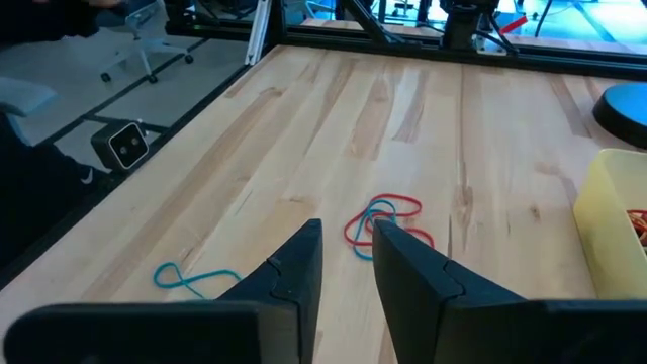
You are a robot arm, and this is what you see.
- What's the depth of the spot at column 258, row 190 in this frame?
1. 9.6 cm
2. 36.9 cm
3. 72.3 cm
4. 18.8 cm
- 2
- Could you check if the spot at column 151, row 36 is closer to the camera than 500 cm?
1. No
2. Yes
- 2
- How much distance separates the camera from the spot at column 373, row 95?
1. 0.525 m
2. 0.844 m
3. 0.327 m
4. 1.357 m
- 1
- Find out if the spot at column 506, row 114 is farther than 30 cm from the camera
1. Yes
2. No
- 1
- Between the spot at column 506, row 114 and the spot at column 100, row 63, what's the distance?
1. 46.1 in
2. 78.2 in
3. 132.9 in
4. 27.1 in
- 3
